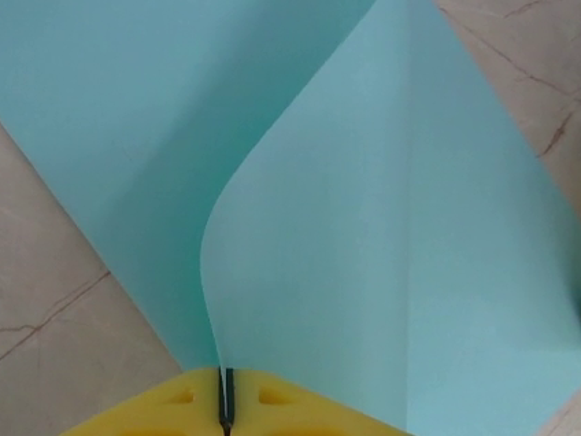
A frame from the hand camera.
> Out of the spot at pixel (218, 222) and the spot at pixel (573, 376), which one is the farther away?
the spot at pixel (573, 376)
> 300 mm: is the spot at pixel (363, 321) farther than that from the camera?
no
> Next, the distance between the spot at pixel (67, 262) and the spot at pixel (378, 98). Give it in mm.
approximately 74 mm
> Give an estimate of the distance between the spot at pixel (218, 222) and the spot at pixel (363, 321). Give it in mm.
approximately 38 mm
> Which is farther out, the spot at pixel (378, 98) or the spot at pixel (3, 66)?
the spot at pixel (378, 98)
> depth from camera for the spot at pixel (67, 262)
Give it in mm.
approximately 101 mm
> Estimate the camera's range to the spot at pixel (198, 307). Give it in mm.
approximately 108 mm
